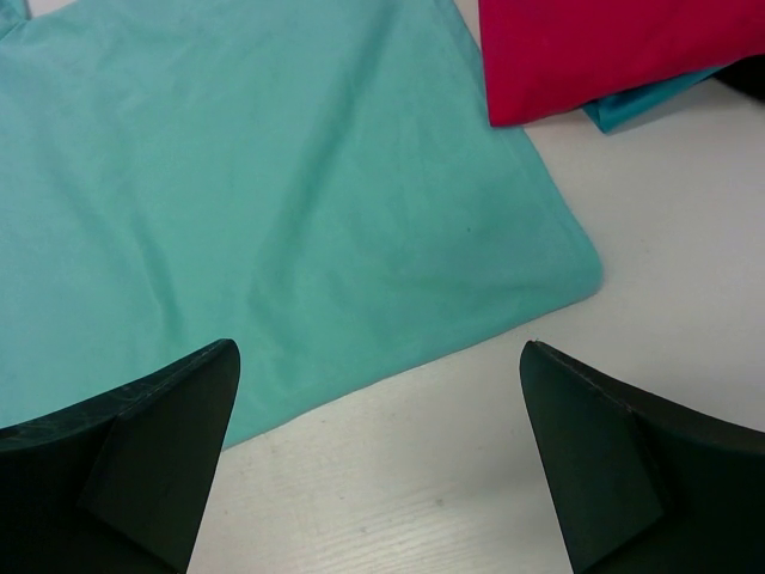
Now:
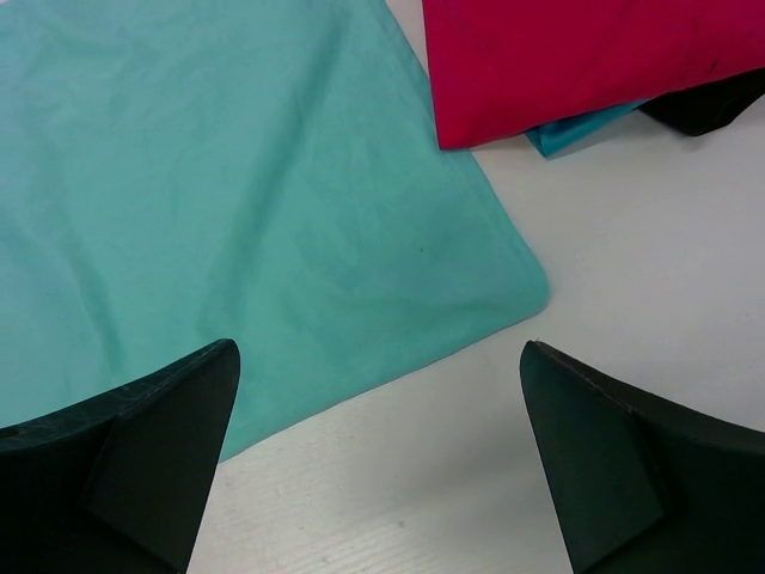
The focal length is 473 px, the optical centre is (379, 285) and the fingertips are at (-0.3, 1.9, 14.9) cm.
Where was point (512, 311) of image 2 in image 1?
[562, 294]
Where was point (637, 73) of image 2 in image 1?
[709, 37]
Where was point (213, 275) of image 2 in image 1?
[264, 252]
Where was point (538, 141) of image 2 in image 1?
[596, 116]
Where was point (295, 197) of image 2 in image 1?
[344, 177]
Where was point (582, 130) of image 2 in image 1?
[646, 103]
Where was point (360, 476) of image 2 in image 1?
[400, 452]
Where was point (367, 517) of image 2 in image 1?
[406, 492]
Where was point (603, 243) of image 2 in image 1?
[665, 223]
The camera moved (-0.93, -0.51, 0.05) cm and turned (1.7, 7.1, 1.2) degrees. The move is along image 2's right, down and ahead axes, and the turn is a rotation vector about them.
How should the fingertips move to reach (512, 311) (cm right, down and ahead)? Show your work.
Same point in image 1: (562, 294)
Lens distortion: small
Without the rotation = (562, 294) rotated by (-1.7, -7.1, -1.2) degrees = (498, 304)
Shift in x = 498 − 512 = -14 px
Pixels from centre = 498 − 379 = 119 px
Depth = (focal length × move right − pixels from centre × move ahead) ÷ shift = (473 × (-0.93) − 119 × 0.05) ÷ (-14) = (-439.89 − 5.95) ÷ (-14) = -445.84 ÷ (-14) = 31.8 cm
Right of the camera = (x − centre x) × depth ÷ focal length = (512 − 379) × 31.8 ÷ 473 = 8.9 cm
Down from the camera = (y − centre y) × depth ÷ focal length = (311 − 285) × 31.8 ÷ 473 = 1.7 cm
Offset = (right, down, depth) − fingertips = (8.9, 1.7, 31.8) − (-0.3, 1.9, 14.9) = (9.2, -0.2, 16.9) cm
Between the fingers? no
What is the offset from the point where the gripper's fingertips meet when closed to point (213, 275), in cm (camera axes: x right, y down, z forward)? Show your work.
Same point in image 1: (264, 252)
Lens distortion: small, but the point shifts too little to triangulate reliably
Depth ≈ 34.4 cm
Right of the camera = (x − centre x) × depth ÷ focal length = (213 − 379) × 34.4 ÷ 473 = -12.1 cm
Down from the camera = (y − centre y) × depth ÷ focal length = (275 − 285) × 34.4 ÷ 473 = -0.7 cm
Offset = (right, down, depth) − fingertips = (-12.1, -0.7, 34.4) − (-0.3, 1.9, 14.9) = (-11.8, -2.6, 19.5) cm
Between the fingers? no
